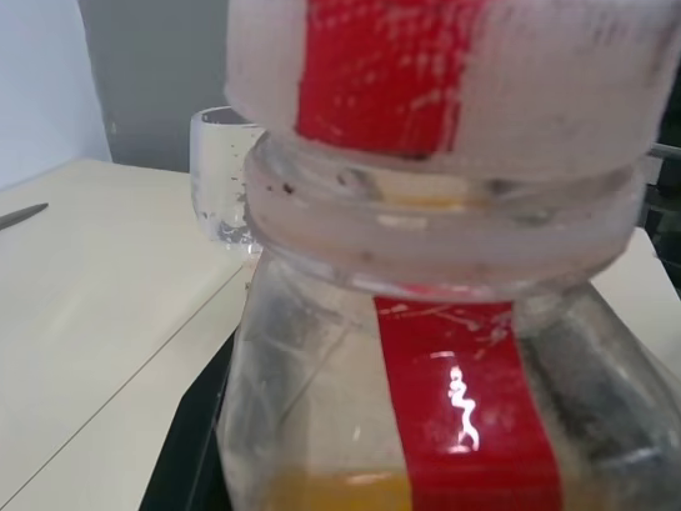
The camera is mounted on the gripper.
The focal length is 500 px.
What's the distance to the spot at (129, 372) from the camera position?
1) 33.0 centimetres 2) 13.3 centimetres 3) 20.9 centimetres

1

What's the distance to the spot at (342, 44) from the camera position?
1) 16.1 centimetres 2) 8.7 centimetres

2

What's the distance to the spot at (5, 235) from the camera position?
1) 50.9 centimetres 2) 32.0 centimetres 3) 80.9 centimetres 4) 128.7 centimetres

1

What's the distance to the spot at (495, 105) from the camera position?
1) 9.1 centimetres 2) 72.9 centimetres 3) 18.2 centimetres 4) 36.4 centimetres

1

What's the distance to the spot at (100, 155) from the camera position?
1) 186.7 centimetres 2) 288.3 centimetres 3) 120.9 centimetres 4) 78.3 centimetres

4

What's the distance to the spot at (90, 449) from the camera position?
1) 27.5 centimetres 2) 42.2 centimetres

1

